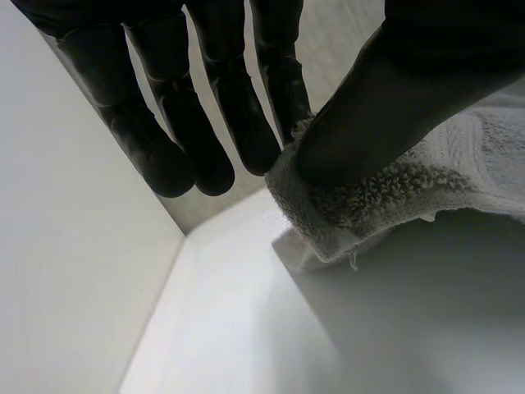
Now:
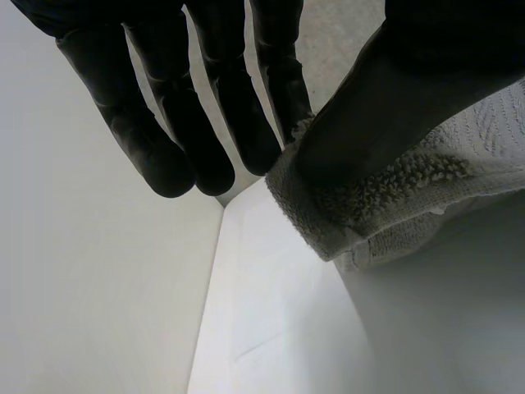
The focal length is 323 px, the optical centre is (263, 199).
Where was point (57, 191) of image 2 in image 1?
out of view
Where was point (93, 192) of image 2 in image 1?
out of view
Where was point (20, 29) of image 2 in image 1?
out of view
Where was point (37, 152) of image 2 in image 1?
out of view
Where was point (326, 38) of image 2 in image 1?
[316, 69]
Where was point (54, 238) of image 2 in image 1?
out of view
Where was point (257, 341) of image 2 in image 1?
out of view
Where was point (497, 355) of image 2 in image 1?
out of view
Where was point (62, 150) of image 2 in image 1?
out of view
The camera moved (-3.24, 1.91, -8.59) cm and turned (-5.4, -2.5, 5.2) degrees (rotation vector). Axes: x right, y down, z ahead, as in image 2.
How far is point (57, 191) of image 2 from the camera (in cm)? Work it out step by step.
In image 1: out of view, so can't triangulate
Depth by eye ≈ 38.3 cm
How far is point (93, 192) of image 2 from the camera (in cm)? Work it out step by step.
In image 1: out of view, so can't triangulate
Depth by eye ≈ 43.9 cm
